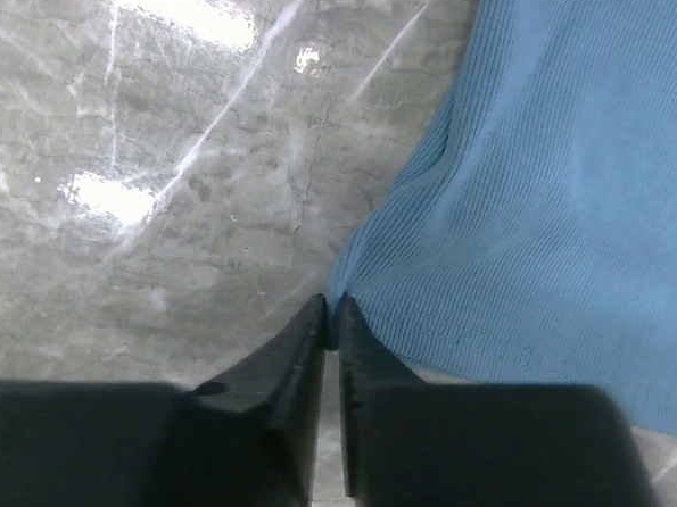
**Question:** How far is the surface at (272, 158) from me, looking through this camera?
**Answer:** Around 143 mm

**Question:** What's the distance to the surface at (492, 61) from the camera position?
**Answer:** Around 131 mm

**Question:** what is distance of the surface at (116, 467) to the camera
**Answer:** Around 31 mm

